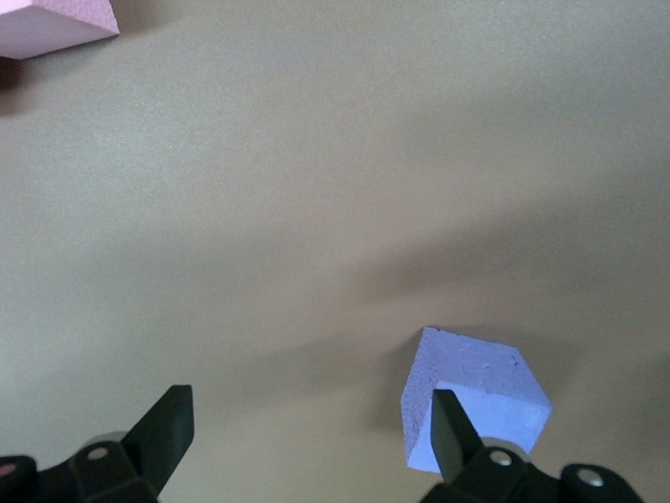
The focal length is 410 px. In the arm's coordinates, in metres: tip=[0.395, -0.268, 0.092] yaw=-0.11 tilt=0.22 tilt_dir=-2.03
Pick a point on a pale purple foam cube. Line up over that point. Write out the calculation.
Pale purple foam cube: at (36, 26)
Where the gripper would land: (333, 307)
Error right in the picture: about -0.130 m
Error up in the picture: about 0.157 m
Picture right, in the arm's axes = (cos(yaw), sin(yaw)) = (cos(-0.11), sin(-0.11)) = (0.994, -0.110)
Picture up, in the arm's axes = (-sin(yaw), cos(yaw)) = (0.110, 0.994)
Move = error right * picture right + error up * picture up = -0.130 * (0.994, -0.110) + 0.157 * (0.110, 0.994) = (-0.112, 0.170) m
Goal = tip + move = (0.395, -0.268) + (-0.112, 0.170) = (0.283, -0.098) m
Length of the move = sqrt((-0.112)^2 + 0.170^2) = 0.204 m
Lined up to begin with (within 0.02 m)? 0.204 >= 0.02, so no
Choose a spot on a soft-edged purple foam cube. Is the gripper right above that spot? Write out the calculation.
Soft-edged purple foam cube: at (506, 403)
Where the gripper would land: (333, 307)
Error right in the picture: about 0.094 m
Error up in the picture: about -0.028 m
Picture right, in the arm's axes = (cos(yaw), sin(yaw)) = (cos(-0.11), sin(-0.11)) = (0.994, -0.110)
Picture up, in the arm's axes = (-sin(yaw), cos(yaw)) = (0.110, 0.994)
Move = error right * picture right + error up * picture up = 0.094 * (0.994, -0.110) + (-0.028) * (0.110, 0.994) = (0.090, -0.038) m
Goal = tip + move = (0.395, -0.268) + (0.090, -0.038) = (0.485, -0.306) m
Length of the move = sqrt(0.090^2 + (-0.038)^2) = 0.098 m
Lined up (within 0.02 m)? 0.098 >= 0.02, so no
